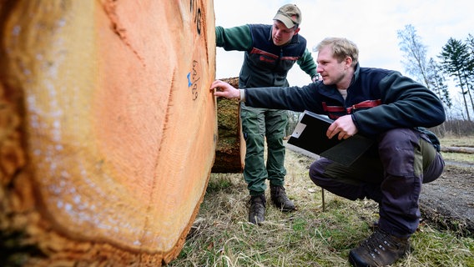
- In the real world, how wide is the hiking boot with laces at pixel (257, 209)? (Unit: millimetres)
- 117 mm.
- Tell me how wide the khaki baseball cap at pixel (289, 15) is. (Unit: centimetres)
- 19.7 cm.
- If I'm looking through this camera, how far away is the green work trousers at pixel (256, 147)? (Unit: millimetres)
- 2635 mm.
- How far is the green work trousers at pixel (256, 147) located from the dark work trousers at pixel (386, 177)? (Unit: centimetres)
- 103.5 cm.
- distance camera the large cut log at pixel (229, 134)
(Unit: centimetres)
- 259.9 cm.
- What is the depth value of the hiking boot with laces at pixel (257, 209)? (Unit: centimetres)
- 253.7 cm.
